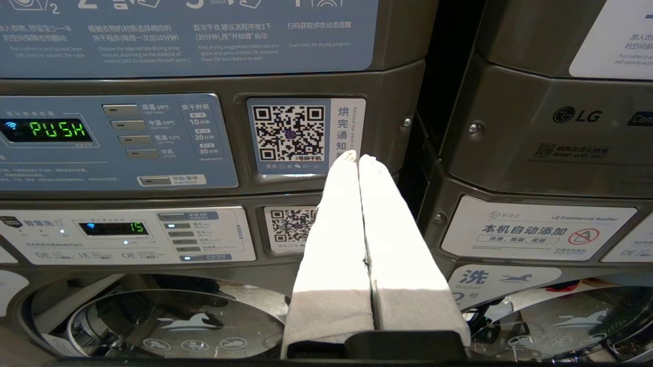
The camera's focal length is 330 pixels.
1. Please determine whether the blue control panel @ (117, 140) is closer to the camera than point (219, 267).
Yes
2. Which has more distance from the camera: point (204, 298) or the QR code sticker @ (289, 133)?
point (204, 298)
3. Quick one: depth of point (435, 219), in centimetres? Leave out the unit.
42.5
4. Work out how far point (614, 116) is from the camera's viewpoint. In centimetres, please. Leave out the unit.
28.3
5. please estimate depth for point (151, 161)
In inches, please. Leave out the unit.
12.1
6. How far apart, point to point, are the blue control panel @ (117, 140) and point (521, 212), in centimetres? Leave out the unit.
41.9
